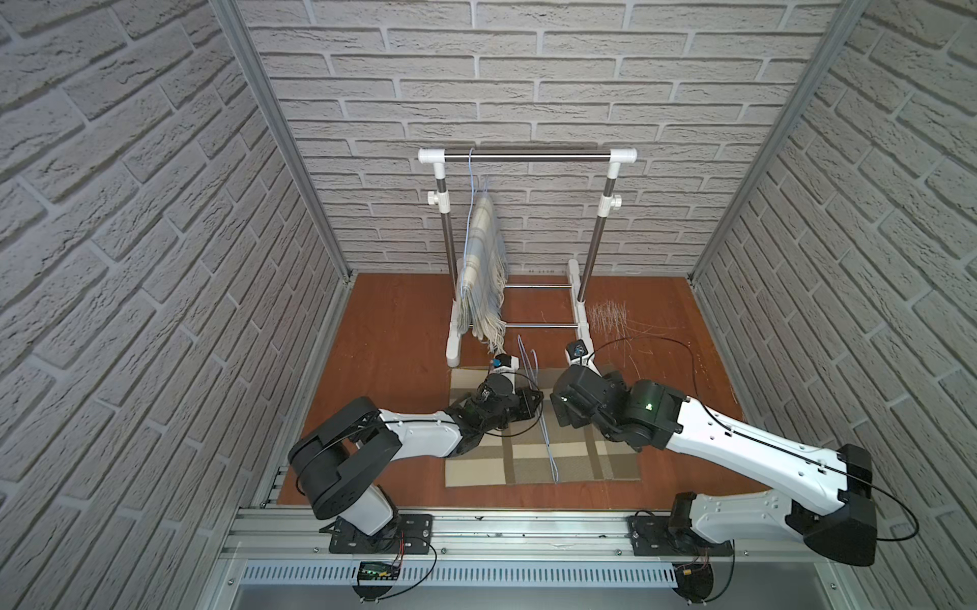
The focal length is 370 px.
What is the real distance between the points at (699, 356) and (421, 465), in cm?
79.8
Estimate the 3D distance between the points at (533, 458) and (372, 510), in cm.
38.3
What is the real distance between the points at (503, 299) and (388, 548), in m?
0.692
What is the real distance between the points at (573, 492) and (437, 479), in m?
0.304
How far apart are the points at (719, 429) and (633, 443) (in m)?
0.107
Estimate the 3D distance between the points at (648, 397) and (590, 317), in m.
0.627
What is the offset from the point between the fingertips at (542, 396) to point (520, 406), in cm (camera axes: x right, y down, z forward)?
-5.5, 0.1, -8.7
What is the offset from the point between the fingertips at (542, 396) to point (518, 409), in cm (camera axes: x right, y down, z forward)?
-6.0, 0.7, -9.3
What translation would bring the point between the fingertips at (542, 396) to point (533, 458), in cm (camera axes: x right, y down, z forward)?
-2.2, 14.1, -1.0
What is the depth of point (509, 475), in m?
0.821
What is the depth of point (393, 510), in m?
0.645
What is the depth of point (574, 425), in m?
0.653
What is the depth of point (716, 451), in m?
0.453
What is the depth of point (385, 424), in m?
0.497
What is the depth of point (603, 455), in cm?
85.0
